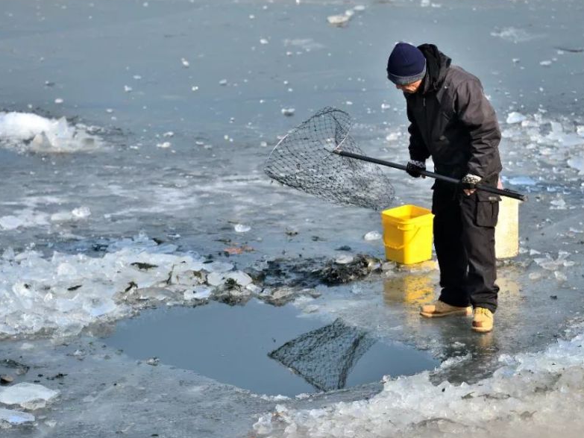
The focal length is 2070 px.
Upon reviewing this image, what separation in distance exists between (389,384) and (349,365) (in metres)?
1.00

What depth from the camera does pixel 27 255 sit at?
570 inches

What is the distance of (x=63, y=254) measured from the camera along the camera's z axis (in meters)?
14.7

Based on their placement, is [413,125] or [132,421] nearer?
[132,421]

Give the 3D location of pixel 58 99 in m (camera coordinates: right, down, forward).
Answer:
(-2.58, -1.32, 22.84)

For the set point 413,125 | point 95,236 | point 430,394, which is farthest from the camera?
point 95,236

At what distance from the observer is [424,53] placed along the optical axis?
11717 millimetres

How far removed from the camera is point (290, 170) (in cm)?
1708

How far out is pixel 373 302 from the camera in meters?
13.2

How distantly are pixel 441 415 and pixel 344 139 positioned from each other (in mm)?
2997

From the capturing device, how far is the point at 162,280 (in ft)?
44.8

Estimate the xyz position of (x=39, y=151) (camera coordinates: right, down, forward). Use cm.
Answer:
(-243, -64, 1982)

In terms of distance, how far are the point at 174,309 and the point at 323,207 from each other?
3.69 m

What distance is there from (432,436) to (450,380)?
1.29m

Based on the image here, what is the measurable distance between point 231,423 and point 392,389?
2.84 feet

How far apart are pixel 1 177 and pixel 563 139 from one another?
17.2 feet

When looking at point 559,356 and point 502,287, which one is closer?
point 559,356

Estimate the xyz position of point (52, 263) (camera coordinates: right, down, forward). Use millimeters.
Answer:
(-1625, 299, 14018)

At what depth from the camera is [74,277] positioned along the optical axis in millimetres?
13541

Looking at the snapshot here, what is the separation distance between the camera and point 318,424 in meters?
10.0

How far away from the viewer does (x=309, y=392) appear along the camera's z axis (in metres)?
11.0

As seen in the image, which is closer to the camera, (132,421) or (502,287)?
(132,421)

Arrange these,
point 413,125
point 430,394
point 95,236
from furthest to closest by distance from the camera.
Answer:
point 95,236 > point 413,125 > point 430,394
